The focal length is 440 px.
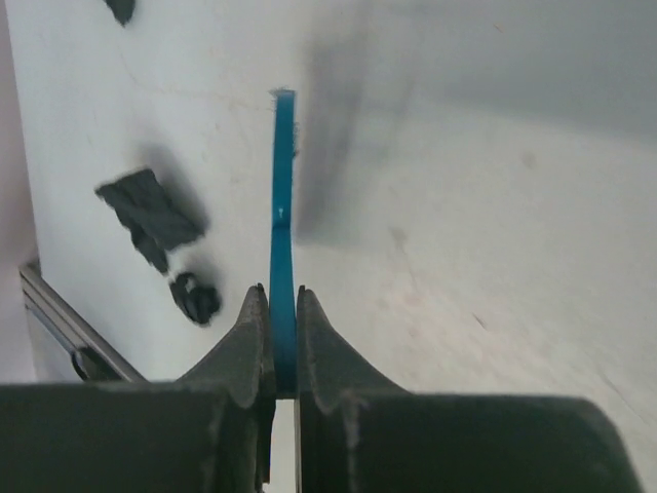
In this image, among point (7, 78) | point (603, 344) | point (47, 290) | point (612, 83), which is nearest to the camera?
point (612, 83)

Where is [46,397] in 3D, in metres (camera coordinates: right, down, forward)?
(-0.021, 0.012, 0.032)

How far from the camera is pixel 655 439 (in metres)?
0.184

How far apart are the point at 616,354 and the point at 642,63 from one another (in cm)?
10.9

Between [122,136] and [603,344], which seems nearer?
[603,344]

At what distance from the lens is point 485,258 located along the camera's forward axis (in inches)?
8.12

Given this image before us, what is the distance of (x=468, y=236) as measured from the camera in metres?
0.208

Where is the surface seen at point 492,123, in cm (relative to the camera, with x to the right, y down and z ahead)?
(6.7, -5.1, 18.9)

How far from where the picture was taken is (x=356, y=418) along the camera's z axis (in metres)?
0.034

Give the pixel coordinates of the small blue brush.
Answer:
[283, 247]

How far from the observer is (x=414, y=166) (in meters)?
0.215

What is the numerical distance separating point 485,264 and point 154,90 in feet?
0.863

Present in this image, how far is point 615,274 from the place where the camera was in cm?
17.7

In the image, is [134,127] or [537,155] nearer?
[537,155]

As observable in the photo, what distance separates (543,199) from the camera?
0.185 m

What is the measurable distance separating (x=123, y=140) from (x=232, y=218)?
144 mm

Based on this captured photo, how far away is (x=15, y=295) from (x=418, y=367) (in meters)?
0.677

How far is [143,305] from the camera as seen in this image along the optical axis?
41.9 cm
